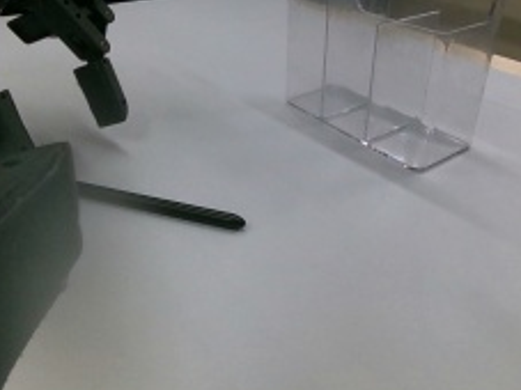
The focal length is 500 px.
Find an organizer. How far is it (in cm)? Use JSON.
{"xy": [391, 28], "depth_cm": 27.6}
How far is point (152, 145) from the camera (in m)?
0.314
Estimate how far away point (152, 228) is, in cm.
24.2
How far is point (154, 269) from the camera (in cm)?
21.7
